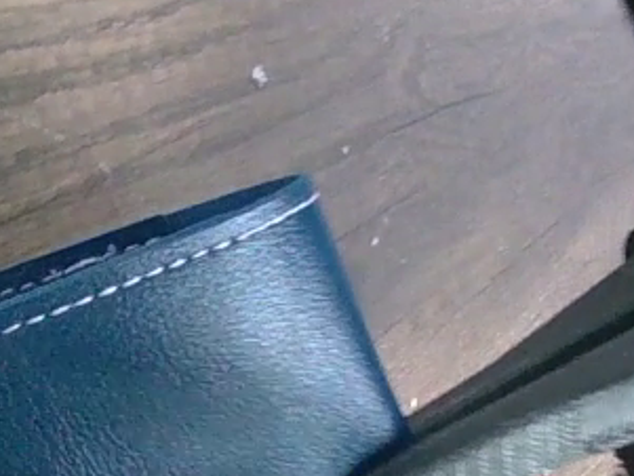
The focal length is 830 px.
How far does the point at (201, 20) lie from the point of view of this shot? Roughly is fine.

Maybe 208 mm.

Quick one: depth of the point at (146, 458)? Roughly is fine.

104 mm.

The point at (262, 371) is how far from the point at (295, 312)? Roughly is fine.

Around 9 mm.

